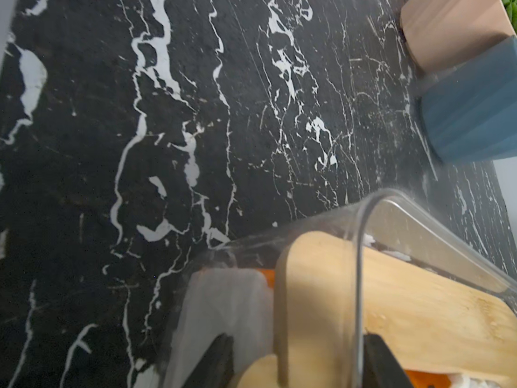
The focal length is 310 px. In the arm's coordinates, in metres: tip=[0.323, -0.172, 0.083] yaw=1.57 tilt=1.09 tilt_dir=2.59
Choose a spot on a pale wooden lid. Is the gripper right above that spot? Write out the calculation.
Pale wooden lid: at (421, 304)
Going straight down, the gripper lands at: (301, 352)
Error right in the image ~ 0.056 m
Error up in the image ~ 0.013 m
Image right, in the arm's axes = (cos(yaw), sin(yaw)) = (cos(1.57), sin(1.57)) = (0.001, 1.000)
Image up, in the arm's axes = (-sin(yaw), cos(yaw)) = (-1.000, 0.001)
Move = error right * image right + error up * image up = 0.056 * (0.001, 1.000) + 0.013 * (-1.000, 0.001) = (-0.013, 0.056) m
Target = tip + move = (0.323, -0.172) + (-0.013, 0.056) = (0.310, -0.116) m
Length of the move = sqrt((-0.013)**2 + 0.056**2) = 0.057 m
Lined up (within 0.02 m)? 0.057 >= 0.02, so no
